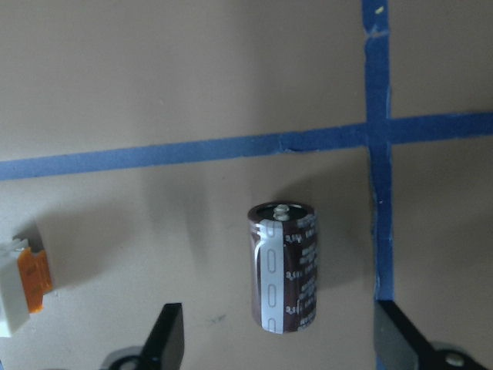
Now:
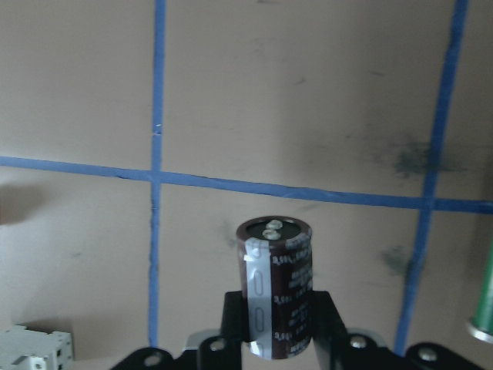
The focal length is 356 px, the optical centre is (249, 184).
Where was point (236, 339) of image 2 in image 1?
on the gripper
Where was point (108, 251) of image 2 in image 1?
hidden
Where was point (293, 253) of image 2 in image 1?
moved
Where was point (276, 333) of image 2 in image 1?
moved
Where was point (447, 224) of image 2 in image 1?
out of view
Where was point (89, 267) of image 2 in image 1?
[245, 338]
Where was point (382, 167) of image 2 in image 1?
out of view
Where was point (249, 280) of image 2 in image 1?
moved
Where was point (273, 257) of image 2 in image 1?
moved
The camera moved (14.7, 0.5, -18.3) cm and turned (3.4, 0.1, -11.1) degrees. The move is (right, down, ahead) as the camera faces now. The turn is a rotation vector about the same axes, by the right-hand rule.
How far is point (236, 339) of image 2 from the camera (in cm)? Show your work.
In image 1: it moves with the camera, so can't triangulate
Estimated depth: about 11.9 cm
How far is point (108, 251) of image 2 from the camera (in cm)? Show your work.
In image 1: hidden, so can't triangulate
Estimated depth: about 36.3 cm
